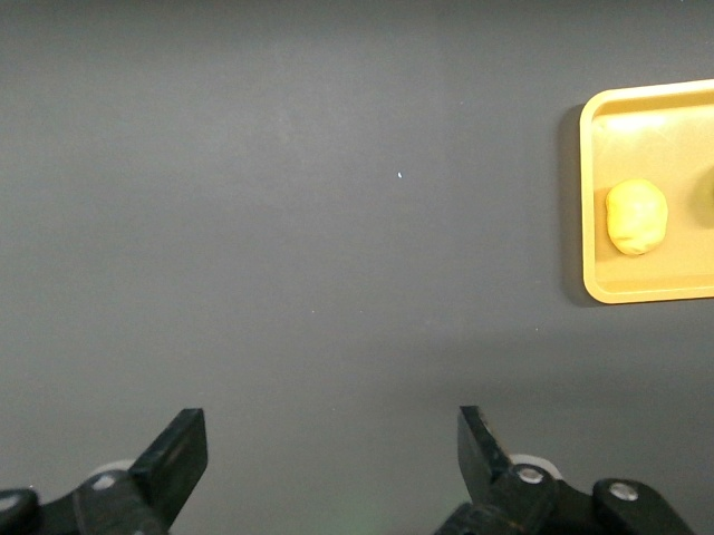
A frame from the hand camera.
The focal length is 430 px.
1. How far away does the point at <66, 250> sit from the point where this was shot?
~61.7 cm
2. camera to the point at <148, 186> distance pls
~59.9 cm
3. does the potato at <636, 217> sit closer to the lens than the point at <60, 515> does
No
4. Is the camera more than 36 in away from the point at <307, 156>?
No
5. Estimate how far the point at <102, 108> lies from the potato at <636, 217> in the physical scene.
~70.7 cm
